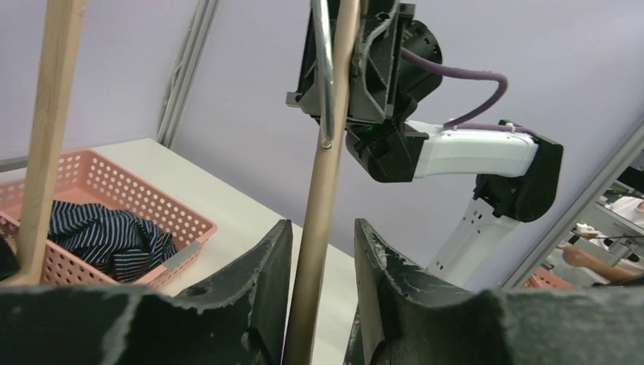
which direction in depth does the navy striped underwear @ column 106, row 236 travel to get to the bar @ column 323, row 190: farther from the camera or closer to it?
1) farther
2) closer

2

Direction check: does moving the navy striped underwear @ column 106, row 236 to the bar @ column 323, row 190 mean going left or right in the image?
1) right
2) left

1

